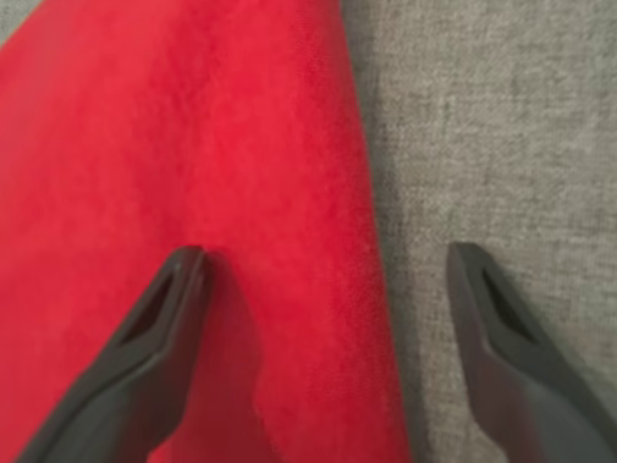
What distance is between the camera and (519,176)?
0.096 m

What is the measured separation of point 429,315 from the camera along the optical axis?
9.6cm

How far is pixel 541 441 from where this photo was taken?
0.233 ft

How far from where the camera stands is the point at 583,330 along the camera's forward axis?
8.7 cm

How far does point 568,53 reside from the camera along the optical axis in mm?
94

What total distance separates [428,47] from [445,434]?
6.6 centimetres

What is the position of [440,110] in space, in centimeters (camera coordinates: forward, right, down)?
(10.5, 2.3, -2.1)

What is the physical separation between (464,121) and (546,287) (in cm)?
3.1

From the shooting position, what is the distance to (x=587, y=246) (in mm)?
89

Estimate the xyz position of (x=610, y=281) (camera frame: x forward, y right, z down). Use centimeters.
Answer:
(8.6, 4.3, 0.7)

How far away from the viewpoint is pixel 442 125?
0.342ft

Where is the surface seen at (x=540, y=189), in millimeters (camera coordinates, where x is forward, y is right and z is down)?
(93, 36, -6)

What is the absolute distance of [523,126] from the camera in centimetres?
9.6

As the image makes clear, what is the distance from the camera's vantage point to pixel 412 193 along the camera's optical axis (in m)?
0.105
